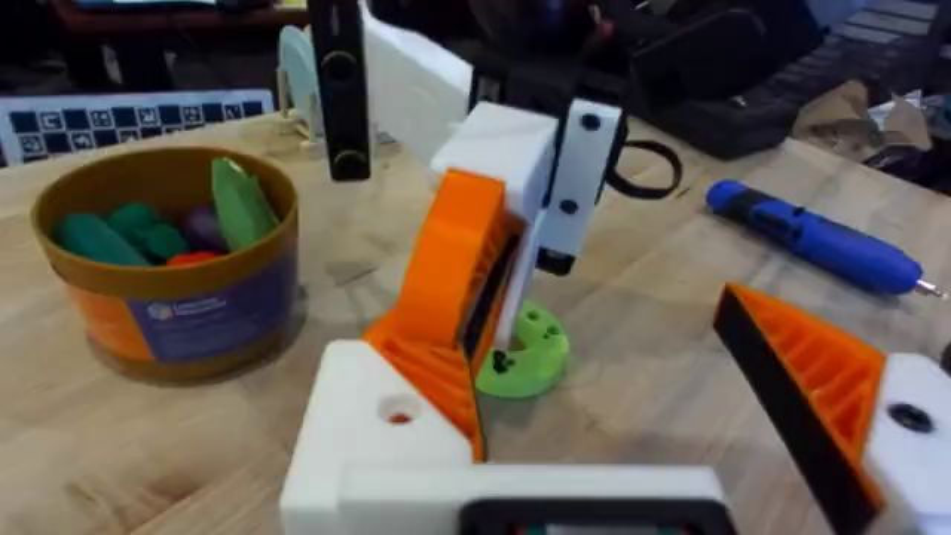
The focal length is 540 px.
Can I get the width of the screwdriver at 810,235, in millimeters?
46 mm.
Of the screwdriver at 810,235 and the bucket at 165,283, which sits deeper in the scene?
The screwdriver.
